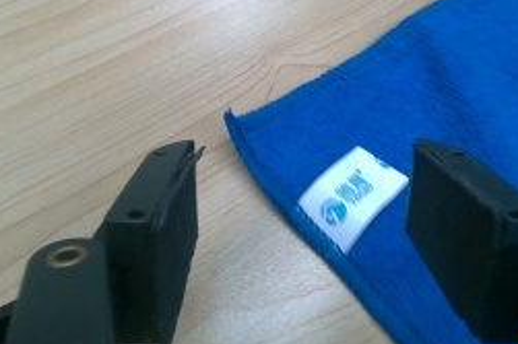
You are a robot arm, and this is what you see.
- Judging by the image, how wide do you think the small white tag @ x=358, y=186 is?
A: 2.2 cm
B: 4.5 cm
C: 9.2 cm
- A
